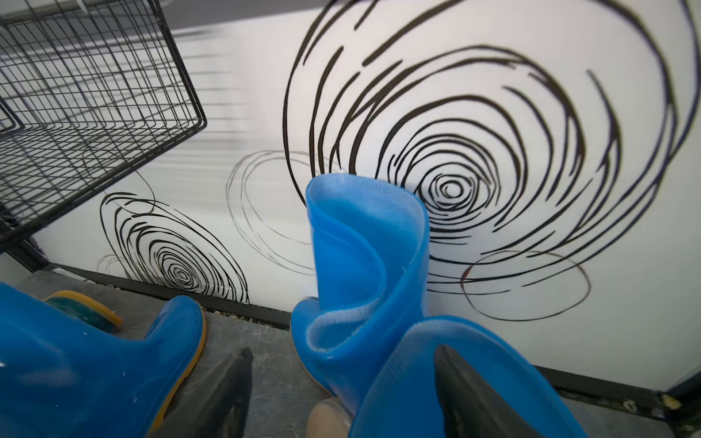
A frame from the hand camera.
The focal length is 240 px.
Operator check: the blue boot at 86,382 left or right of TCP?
left
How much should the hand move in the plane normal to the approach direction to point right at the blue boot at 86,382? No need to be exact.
left 27 cm and down 17 cm
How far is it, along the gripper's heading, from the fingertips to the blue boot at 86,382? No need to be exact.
9 cm
